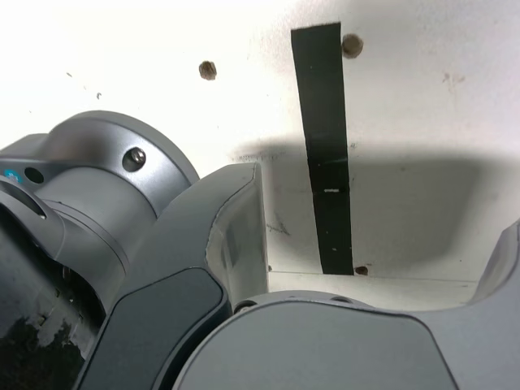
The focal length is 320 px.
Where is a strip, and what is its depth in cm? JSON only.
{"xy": [317, 45], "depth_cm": 13.1}
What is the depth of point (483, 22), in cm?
11.4
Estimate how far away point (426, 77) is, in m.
0.129
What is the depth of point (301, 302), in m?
0.061
